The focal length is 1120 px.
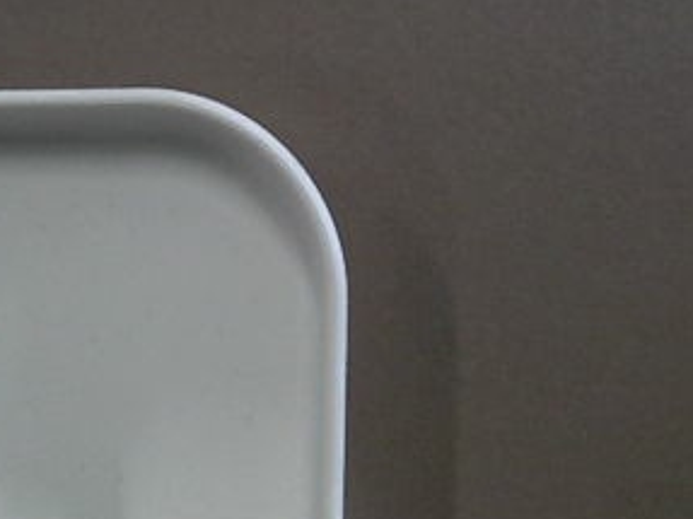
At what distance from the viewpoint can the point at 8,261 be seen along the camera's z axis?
0.672ft

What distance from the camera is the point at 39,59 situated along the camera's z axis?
0.667 ft

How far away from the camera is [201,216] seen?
0.649 feet

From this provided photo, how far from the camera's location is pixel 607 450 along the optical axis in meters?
0.19

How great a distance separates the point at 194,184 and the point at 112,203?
1.6cm

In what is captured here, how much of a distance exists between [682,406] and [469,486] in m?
0.04

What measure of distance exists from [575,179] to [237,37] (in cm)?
6.4

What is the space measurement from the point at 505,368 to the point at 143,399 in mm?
65

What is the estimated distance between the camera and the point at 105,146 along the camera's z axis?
19.9 centimetres

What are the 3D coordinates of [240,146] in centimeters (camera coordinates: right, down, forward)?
(-1.9, -2.0, 19.3)

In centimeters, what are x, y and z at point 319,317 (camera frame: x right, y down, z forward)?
(-0.5, 1.0, 19.5)

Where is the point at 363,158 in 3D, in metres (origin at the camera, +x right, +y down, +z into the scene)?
(0.003, -0.018, 0.195)

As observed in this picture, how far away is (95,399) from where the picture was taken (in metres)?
0.20

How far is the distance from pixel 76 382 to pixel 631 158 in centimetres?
10.6

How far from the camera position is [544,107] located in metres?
0.19

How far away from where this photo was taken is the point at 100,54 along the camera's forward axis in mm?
202

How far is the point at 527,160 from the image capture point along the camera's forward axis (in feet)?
0.63
